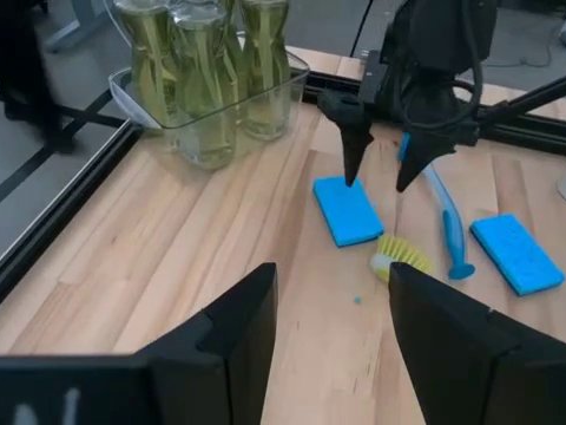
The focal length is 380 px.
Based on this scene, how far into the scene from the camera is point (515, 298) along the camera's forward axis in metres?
0.421

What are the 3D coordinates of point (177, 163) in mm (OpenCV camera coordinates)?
(-145, -68, 536)

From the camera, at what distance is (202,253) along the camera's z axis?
1.468 ft

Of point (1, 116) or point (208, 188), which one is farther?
point (1, 116)

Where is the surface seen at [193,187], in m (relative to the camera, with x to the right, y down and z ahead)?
(-0.118, -0.034, 0.517)

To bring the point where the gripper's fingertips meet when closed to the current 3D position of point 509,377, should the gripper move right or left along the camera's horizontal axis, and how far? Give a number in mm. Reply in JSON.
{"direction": "right", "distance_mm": 18}

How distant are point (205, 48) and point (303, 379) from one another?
0.365m

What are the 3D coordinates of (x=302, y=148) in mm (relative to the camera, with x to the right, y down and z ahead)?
(30, -97, 578)

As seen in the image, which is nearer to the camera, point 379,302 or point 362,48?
point 379,302

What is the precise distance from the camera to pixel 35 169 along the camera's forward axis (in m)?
1.699

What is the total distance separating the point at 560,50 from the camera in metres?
2.741

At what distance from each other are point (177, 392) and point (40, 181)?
1907 mm

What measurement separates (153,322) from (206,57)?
29.7cm

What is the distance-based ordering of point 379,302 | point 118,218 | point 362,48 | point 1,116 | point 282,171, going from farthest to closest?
point 362,48
point 1,116
point 282,171
point 118,218
point 379,302

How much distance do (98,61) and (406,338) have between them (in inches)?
104.51

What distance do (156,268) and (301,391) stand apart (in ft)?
0.675

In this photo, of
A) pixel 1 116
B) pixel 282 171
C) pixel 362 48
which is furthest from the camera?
pixel 362 48

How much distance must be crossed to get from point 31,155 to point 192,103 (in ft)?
5.374

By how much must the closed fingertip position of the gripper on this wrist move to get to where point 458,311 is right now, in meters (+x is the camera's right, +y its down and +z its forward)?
(0.019, -0.001, -0.036)

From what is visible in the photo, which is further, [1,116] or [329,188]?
[1,116]

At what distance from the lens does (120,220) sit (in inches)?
18.70

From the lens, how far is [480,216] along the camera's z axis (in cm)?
50.1

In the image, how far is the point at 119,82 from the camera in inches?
19.65

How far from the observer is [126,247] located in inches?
17.73

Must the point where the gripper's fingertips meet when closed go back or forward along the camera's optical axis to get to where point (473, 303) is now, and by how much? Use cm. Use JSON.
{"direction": "back", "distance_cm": 3.3}

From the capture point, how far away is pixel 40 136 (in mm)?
1842

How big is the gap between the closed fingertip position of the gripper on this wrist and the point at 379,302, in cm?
32.6
